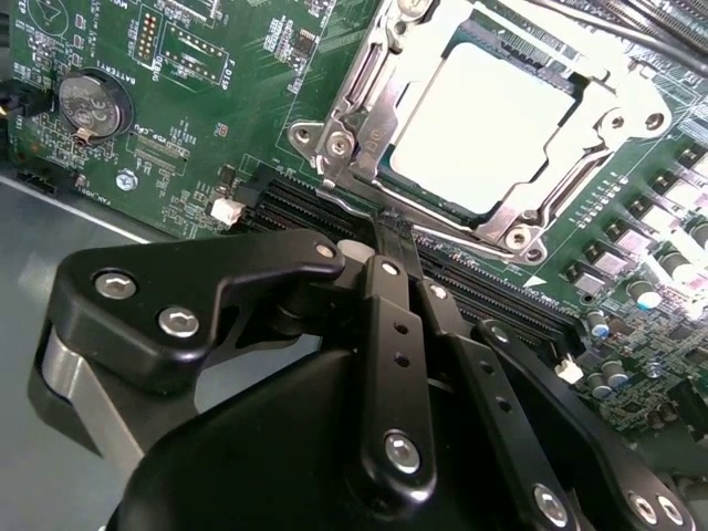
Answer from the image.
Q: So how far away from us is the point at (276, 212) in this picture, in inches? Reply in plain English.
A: As far as I can tell, the point at (276, 212) is 6.2 inches from the camera.
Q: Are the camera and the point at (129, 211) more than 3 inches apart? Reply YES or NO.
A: YES.
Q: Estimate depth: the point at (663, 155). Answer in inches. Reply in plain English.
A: The distance between the lens and the point at (663, 155) is 5.4 inches.
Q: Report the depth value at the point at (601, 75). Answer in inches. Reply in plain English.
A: The point at (601, 75) is at a depth of 4.9 inches.
